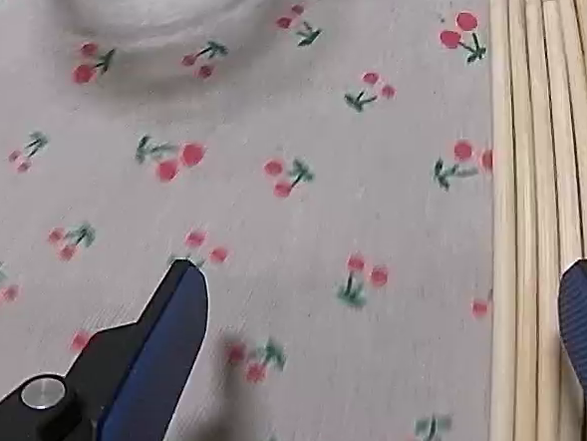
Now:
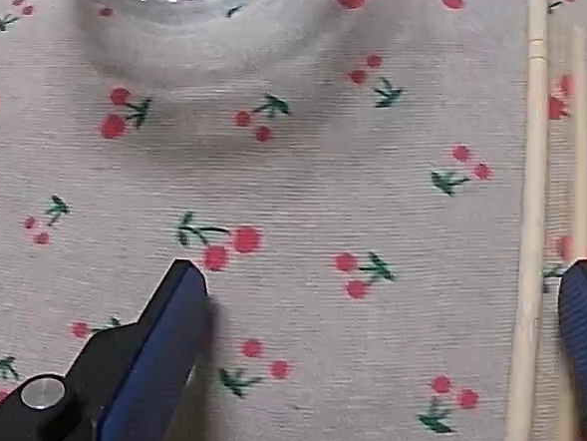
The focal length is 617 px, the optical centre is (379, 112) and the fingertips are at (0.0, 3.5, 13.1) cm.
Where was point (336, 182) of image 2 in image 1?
[265, 103]
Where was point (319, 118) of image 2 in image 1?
[251, 55]
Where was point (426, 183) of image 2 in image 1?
[340, 102]
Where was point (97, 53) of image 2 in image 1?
[70, 18]
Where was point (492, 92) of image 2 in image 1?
[397, 28]
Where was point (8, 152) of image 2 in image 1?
out of view
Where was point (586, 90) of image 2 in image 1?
[480, 23]
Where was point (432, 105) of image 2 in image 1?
[345, 40]
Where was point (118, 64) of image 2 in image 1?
[87, 25]
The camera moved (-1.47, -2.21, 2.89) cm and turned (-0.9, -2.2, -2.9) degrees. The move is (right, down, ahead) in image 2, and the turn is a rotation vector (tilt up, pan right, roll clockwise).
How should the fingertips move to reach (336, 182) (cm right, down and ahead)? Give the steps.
Match in image 1: (265, 103)
Lens distortion: small
Without the rotation = (265, 103) rotated by (0.9, 2.2, 2.9) degrees = (290, 88)
Disparity in y = 88 − 182 = -94 px
Pixels from centre = 88 − 112 = -24 px
Depth = (focal length × move down − pixels from centre × move ahead) ÷ disparity = (617 × (-2.21) − (-24) × 2.89) ÷ (-94) = (-1363.57 − (-69.36)) ÷ (-94) = -1294.21 ÷ (-94) = 13.8 cm
Right of the camera = (x − centre x) × depth ÷ focal length = (336 − 379) × 13.8 ÷ 617 = -1.0 cm
Down from the camera = (y − centre y) × depth ÷ focal length = (182 − 112) × 13.8 ÷ 617 = 1.6 cm
Offset = (right, down, depth) − fingertips = (-1.0, 1.6, 13.8) − (0.0, 3.5, 13.1) = (-1.0, -1.9, 0.7) cm
Would the fingertips close on that exact spot? maybe
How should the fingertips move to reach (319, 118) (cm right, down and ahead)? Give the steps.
Match in image 1: (251, 55)
Lens distortion: small
Without the rotation = (251, 55) rotated by (0.9, 2.2, 2.9) degrees = (279, 40)
Disparity in y = 40 − 118 = -78 px
Pixels from centre = 40 − 112 = -72 px
Depth = (focal length × move down − pixels from centre × move ahead) ÷ disparity = (617 × (-2.21) − (-72) × 2.89) ÷ (-78) = (-1363.57 − (-208.08)) ÷ (-78) = -1155.49 ÷ (-78) = 14.8 cm
Right of the camera = (x − centre x) × depth ÷ focal length = (319 − 379) × 14.8 ÷ 617 = -1.4 cm
Down from the camera = (y − centre y) × depth ÷ focal length = (118 − 112) × 14.8 ÷ 617 = 0.1 cm
Offset = (right, down, depth) − fingertips = (-1.4, 0.1, 14.8) − (0.0, 3.5, 13.1) = (-1.4, -3.4, 1.7) cm
Would the fingertips close on that exact spot? no
